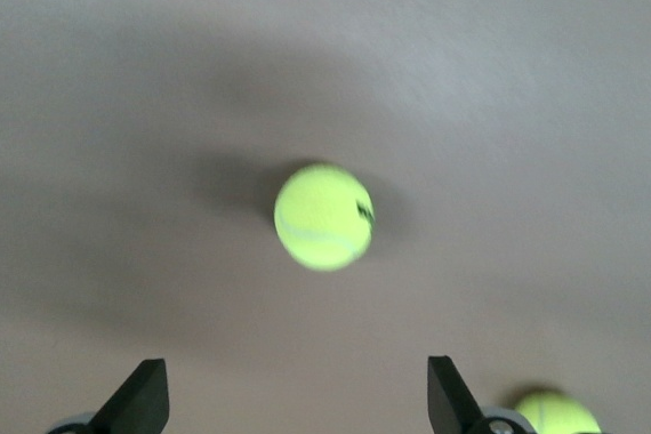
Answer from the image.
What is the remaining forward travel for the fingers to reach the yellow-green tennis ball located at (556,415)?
Roughly 0.161 m ahead of the tips.
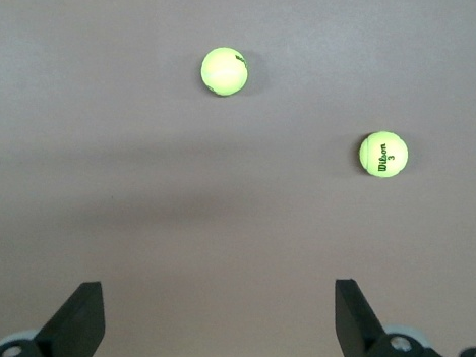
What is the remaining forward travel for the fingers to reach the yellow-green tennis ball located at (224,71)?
Roughly 0.398 m ahead of the tips.
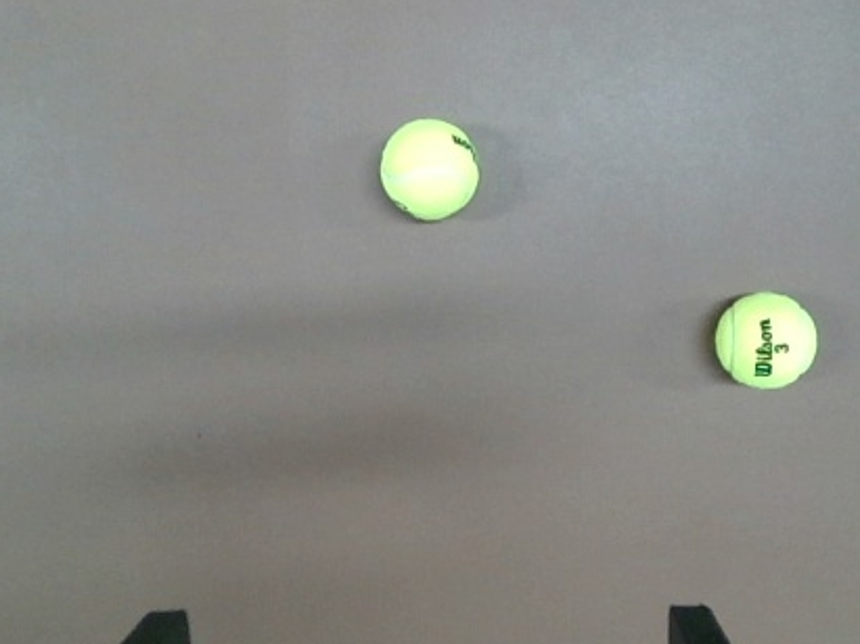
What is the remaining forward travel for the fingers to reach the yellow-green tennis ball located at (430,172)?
Roughly 0.385 m ahead of the tips.
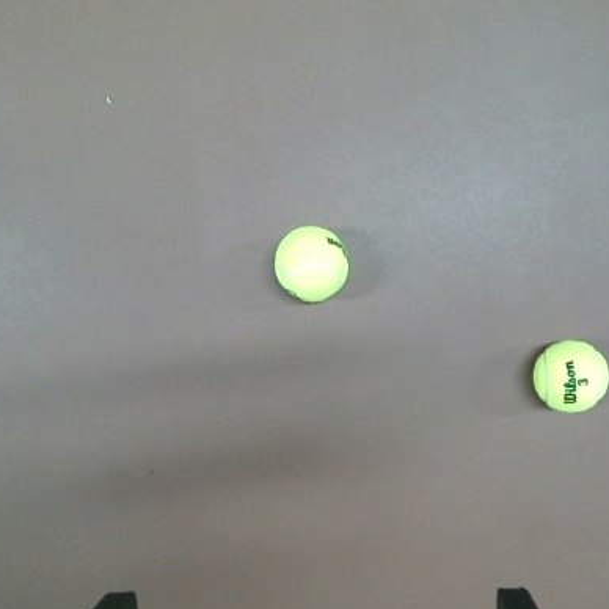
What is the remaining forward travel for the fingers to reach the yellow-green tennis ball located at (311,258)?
Roughly 0.384 m ahead of the tips.
